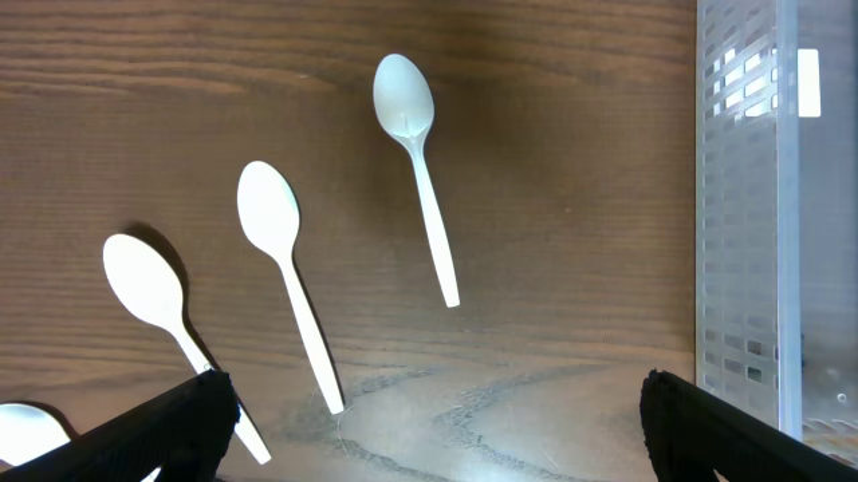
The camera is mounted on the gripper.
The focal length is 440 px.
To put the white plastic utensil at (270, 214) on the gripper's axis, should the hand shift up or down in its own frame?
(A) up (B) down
(B) down
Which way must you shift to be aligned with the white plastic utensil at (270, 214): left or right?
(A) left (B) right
(A) left
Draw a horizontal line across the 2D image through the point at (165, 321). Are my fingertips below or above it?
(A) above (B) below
(B) below
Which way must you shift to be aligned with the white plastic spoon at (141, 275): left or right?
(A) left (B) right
(A) left
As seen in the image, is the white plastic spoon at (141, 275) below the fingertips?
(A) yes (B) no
(B) no
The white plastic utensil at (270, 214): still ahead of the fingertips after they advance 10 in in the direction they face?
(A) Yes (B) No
(B) No
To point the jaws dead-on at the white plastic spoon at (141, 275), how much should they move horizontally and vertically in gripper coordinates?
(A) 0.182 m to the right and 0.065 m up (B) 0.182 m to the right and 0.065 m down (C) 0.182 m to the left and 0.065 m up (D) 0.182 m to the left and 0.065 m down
(D) 0.182 m to the left and 0.065 m down
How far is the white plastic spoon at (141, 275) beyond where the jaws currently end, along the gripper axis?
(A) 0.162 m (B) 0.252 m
(A) 0.162 m
